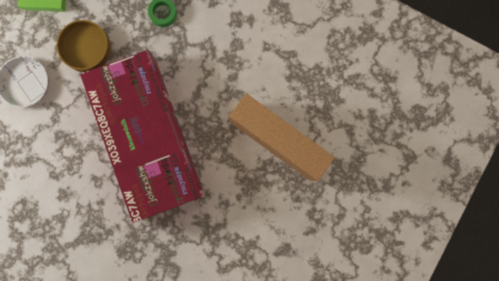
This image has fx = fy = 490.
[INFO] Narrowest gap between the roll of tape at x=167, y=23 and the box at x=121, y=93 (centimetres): 5.7
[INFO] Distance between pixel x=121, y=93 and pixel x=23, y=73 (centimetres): 20.1
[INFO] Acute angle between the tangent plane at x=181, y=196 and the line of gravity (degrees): 90
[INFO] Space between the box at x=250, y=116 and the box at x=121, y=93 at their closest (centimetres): 8.5
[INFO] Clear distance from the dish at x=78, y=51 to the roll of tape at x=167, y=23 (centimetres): 8.1
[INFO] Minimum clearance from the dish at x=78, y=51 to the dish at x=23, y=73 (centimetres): 3.4
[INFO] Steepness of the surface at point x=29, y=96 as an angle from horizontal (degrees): 0
